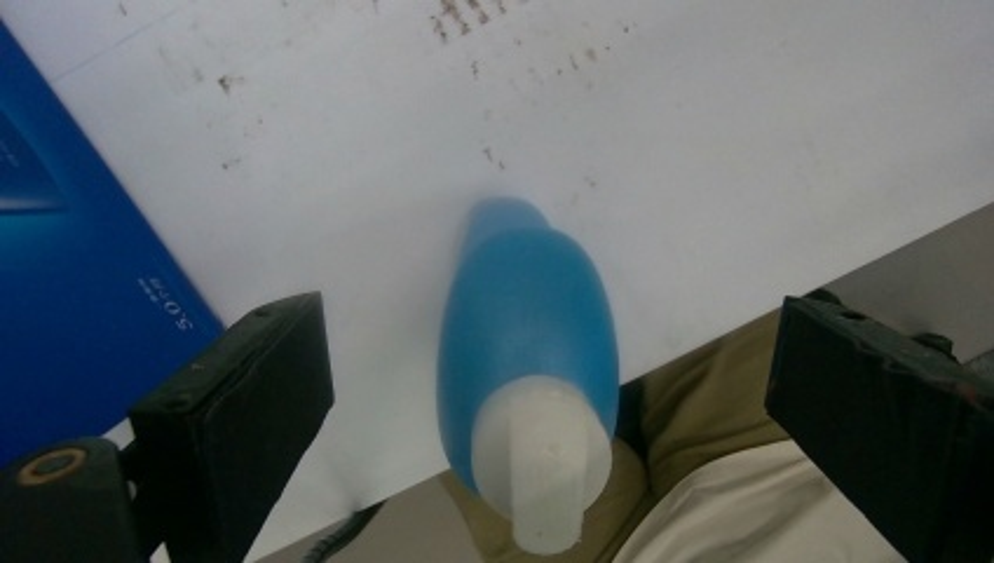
is the white cap at (540, 437) over 50 millimeters wide
A. No B. Yes
A
Work out how far the white cap at (540, 437) is from the camera's viewpoint.
A. 160 millimeters B. 112 millimeters
B
In the actual world, the white cap at (540, 437) is how far from the bottle at (528, 346)?
A. 26 millimeters B. 43 millimeters
A
